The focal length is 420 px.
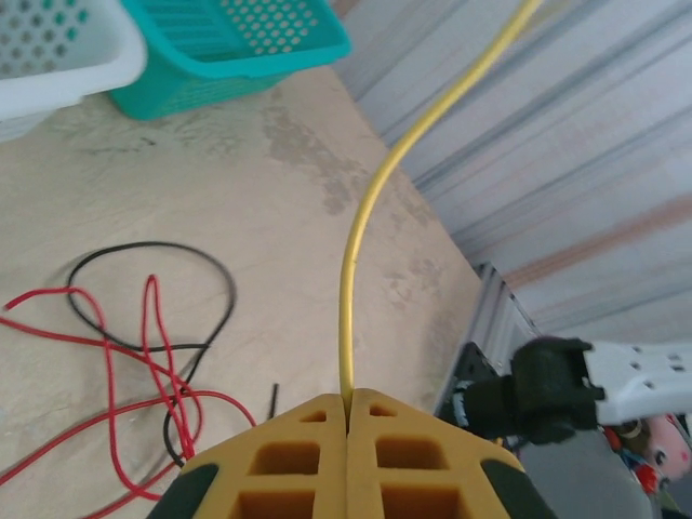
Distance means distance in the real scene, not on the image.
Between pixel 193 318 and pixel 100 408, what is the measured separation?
0.277 feet

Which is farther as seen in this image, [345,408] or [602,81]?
[602,81]

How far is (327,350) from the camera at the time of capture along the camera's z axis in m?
0.387

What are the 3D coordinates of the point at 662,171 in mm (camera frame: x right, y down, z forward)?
(434, -115, 564)

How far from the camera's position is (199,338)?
12.08 inches

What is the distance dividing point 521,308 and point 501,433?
1.149ft

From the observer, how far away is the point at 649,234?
0.603 meters

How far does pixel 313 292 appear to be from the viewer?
40.6 centimetres

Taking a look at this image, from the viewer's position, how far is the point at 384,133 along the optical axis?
27.90 inches

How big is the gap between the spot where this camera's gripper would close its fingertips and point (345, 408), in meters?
0.012

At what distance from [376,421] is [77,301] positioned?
0.252 m

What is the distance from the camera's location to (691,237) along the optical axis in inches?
22.99

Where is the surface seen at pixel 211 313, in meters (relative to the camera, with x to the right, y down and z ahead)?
(-0.100, 0.043, 0.322)

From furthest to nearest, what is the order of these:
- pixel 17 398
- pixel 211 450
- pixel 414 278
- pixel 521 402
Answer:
pixel 414 278
pixel 521 402
pixel 17 398
pixel 211 450

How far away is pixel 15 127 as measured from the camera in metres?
0.243

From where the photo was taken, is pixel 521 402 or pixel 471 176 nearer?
pixel 521 402

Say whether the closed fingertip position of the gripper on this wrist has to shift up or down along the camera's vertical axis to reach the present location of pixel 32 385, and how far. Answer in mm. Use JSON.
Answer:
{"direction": "down", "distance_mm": 36}

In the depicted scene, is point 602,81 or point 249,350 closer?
point 249,350

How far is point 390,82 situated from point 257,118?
0.296 m

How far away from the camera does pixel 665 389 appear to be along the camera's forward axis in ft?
1.129

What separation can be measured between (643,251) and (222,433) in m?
0.636

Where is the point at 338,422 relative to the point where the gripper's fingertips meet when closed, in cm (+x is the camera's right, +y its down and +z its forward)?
(-0.1, -0.4, -1.8)

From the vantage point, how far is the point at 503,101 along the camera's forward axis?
2.003 feet

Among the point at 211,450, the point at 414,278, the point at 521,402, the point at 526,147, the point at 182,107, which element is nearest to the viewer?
the point at 211,450

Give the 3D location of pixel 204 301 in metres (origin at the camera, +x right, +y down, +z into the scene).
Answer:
(-0.105, 0.034, 0.322)

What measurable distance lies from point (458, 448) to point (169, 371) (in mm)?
252

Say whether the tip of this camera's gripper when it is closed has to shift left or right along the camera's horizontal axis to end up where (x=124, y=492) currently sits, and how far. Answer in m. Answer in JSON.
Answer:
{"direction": "left", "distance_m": 0.124}
